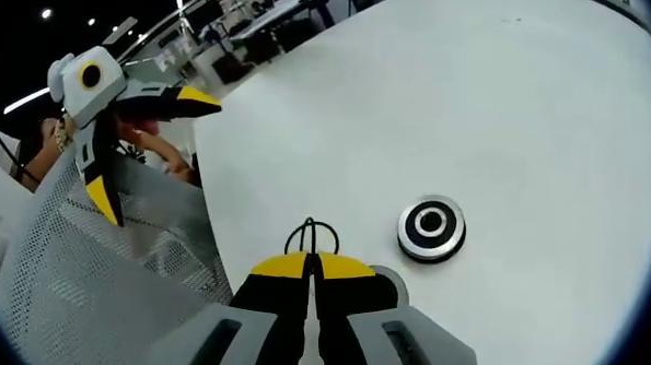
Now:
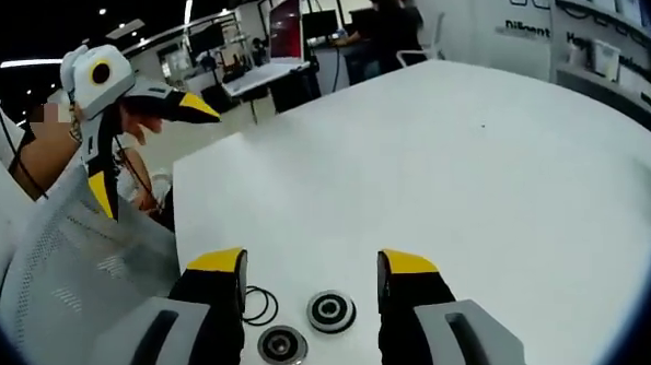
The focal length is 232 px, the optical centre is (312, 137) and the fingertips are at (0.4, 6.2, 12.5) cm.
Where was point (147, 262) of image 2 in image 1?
[170, 228]
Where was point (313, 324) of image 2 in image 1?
[409, 252]
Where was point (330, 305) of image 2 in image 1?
[433, 216]
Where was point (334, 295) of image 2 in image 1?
[435, 202]
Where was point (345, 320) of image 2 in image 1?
[454, 239]
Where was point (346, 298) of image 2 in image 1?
[451, 206]
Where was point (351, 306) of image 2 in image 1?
[460, 214]
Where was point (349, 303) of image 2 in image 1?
[457, 212]
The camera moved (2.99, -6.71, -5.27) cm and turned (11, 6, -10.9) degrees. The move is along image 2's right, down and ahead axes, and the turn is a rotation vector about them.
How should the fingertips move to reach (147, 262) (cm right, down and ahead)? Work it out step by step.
In image 1: (170, 228)
Lens distortion: too large to triangulate
Depth by eye ≈ 22.0 cm
Right of the camera ≈ -22.4 cm
Down from the camera ≈ 16.9 cm
Offset = (right, down, depth) − fingertips = (-22.4, 16.9, 22.0) − (0.4, 6.2, 12.5) = (-22.8, 10.7, 9.5) cm
Between the fingers? no
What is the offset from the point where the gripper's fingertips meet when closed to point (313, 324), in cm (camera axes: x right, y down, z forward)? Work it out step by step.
In image 1: (409, 252)
Lens distortion: too large to triangulate
Depth by eye ≈ 15.8 cm
Right of the camera ≈ 0.1 cm
Down from the camera ≈ 16.6 cm
Offset = (right, down, depth) − fingertips = (0.1, 16.6, 15.8) − (0.4, 6.2, 12.5) = (-0.3, 10.4, 3.3) cm
Between the fingers? no
